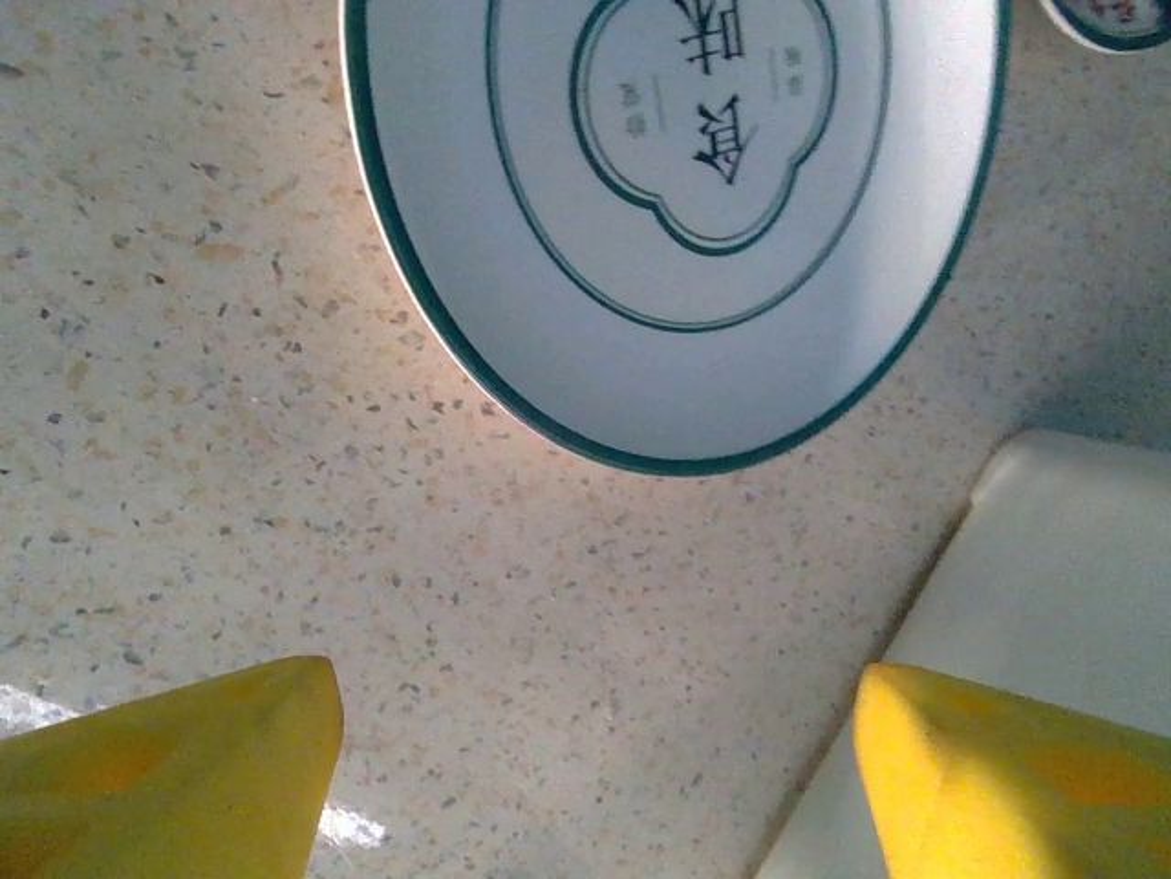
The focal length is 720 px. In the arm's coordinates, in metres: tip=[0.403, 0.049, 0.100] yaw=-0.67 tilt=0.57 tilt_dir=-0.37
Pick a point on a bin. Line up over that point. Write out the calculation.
Bin: pixel (1080, 607)
Where the gripper would land: (399, 489)
Offset right in the picture ≈ 0.202 m
Offset up in the picture ≈ -0.063 m
Picture right, in the arm's axes = (cos(yaw), sin(yaw)) = (cos(-0.67), sin(-0.67)) = (0.784, -0.621)
Picture up, in the arm's axes = (-sin(yaw), cos(yaw)) = (0.621, 0.784)
Move = offset right * picture right + offset up * picture up = 0.202 * (0.784, -0.621) + (-0.063) * (0.621, 0.784) = (0.119, -0.175) m
New position = tip + move = (0.403, 0.049) + (0.119, -0.175) = (0.522, -0.126) m
Distance to move = sqrt(0.119^2 + (-0.175)^2) = 0.212 m
Already lined up (within 0.02 m)? 0.212 >= 0.02, so no
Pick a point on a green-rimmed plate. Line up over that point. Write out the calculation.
Green-rimmed plate: pixel (677, 220)
Where the gripper would land: (399, 489)
Offset right in the picture ≈ 0.074 m
Offset up in the picture ≈ 0.059 m
Picture right, in the arm's axes = (cos(yaw), sin(yaw)) = (cos(-0.67), sin(-0.67)) = (0.784, -0.621)
Picture up, in the arm's axes = (-sin(yaw), cos(yaw)) = (0.621, 0.784)
Move = offset right * picture right + offset up * picture up = 0.074 * (0.784, -0.621) + 0.059 * (0.621, 0.784) = (0.095, 0.000) m
New position = tip + move = (0.403, 0.049) + (0.095, 0.000) = (0.498, 0.049) m
Distance to move = sqrt(0.095^2 + 0.000^2) = 0.095 m
Already lined up (within 0.02 m)? 0.095 >= 0.02, so no
